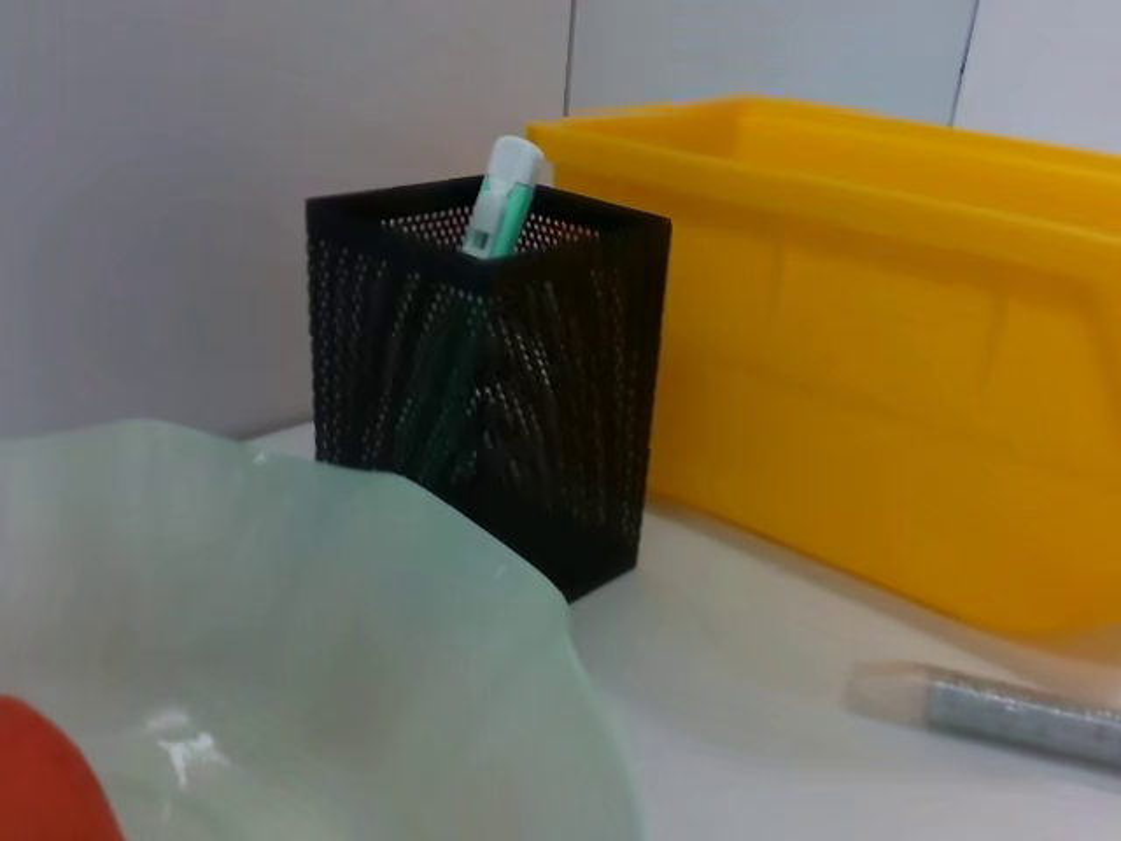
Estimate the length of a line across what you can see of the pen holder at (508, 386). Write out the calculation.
Real size ≈ 9.6 cm
Edges: (313, 348), (655, 380)
Apparent size = sqrt((655 - 313)^2 + (380 - 348)^2) = 343 px
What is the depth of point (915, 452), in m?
0.304
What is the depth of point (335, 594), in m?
0.250
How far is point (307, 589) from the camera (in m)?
0.254
